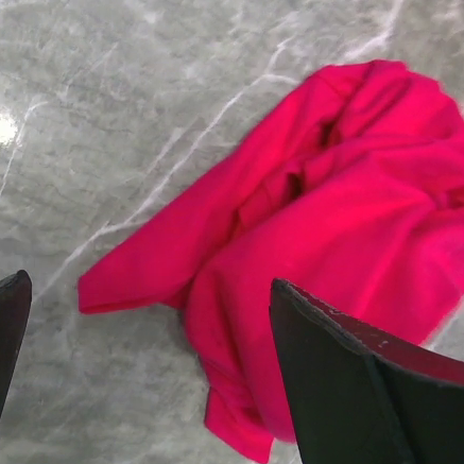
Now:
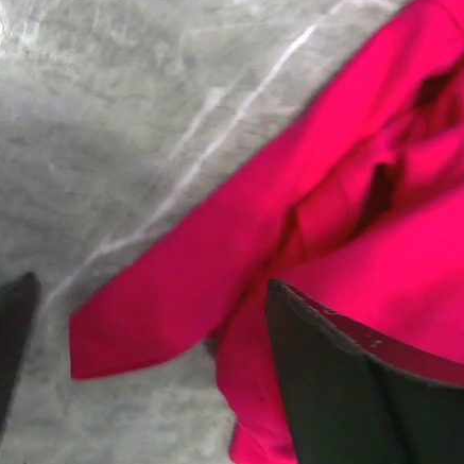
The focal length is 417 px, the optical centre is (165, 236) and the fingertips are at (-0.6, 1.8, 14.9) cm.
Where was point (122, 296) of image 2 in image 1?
[116, 263]
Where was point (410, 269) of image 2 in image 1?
[306, 233]
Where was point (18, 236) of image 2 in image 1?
[47, 215]
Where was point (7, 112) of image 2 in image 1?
[46, 135]
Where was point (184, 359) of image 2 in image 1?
[162, 326]
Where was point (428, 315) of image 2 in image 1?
[321, 265]
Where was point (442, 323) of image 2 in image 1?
[329, 269]
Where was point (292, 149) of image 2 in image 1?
[232, 170]
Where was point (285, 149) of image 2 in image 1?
[227, 170]
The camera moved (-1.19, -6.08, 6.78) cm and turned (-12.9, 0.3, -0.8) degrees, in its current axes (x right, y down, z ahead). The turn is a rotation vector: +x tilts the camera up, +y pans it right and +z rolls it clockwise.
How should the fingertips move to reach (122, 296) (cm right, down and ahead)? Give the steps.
In image 1: (116, 263)
Lens distortion: small
Corrected for the turn = (116, 263) rotated by (12.9, -0.3, 0.8) degrees = (114, 168)
Disparity in y = 168 - 296 = -128 px
Pixels from centre = 168 - 236 = -68 px
Depth = (focal length * move down - pixels from centre * move ahead) / disparity = (417 * (-6.08) - (-68) * 6.78) / (-128) = (-2535.36 - (-461.04)) / (-128) = -2074.32 / (-128) = 16.2 cm
Right of the camera = (x - centre x) * depth / focal length = (122 - 165) * 16.2 / 417 = -1.7 cm
Down from the camera = (y - centre y) * depth / focal length = (296 - 236) * 16.2 / 417 = 2.3 cm
Offset = (right, down, depth) - fingertips = (-1.7, 2.3, 16.2) - (-0.6, 1.8, 14.9) = (-1.1, 0.5, 1.3) cm
Between the fingers? maybe
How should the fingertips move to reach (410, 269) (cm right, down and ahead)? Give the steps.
In image 1: (306, 233)
Lens distortion: small
Corrected for the turn = (306, 233) rotated by (12.9, -0.3, 0.8) degrees = (308, 139)
Disparity in y = 139 - 269 = -130 px
Pixels from centre = 139 - 236 = -97 px
Depth = (focal length * move down - pixels from centre * move ahead) / disparity = (417 * (-6.08) - (-97) * 6.78) / (-130) = (-2535.36 - (-657.66)) / (-130) = -1877.7 / (-130) = 14.4 cm
Right of the camera = (x - centre x) * depth / focal length = (410 - 165) * 14.4 / 417 = 8.5 cm
Down from the camera = (y - centre y) * depth / focal length = (269 - 236) * 14.4 / 417 = 1.1 cm
Offset = (right, down, depth) - fingertips = (8.5, 1.1, 14.4) - (-0.6, 1.8, 14.9) = (9.1, -0.7, -0.5) cm
Between the fingers? no
